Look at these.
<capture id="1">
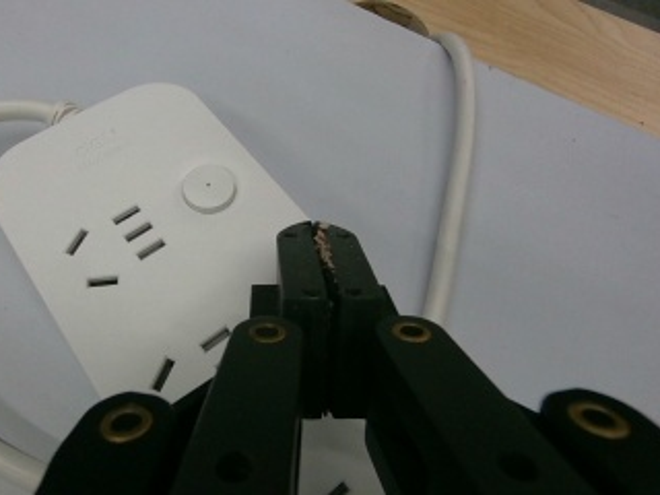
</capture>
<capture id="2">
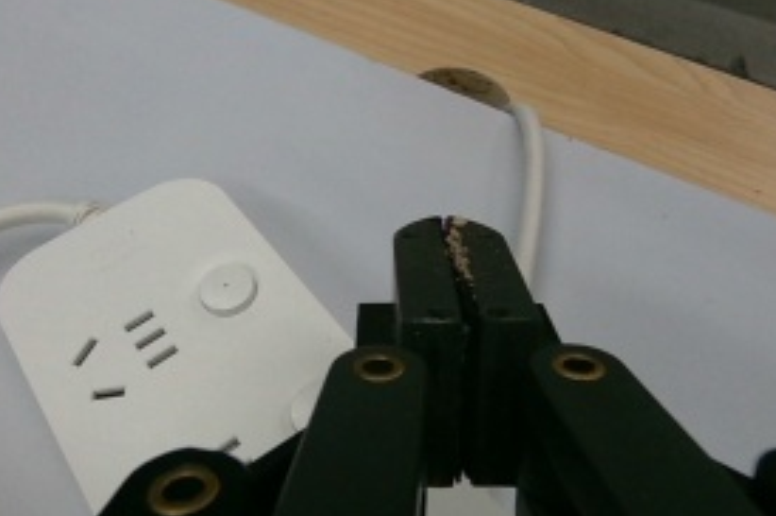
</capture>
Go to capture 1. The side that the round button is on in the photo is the left.
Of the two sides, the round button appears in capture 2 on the left.
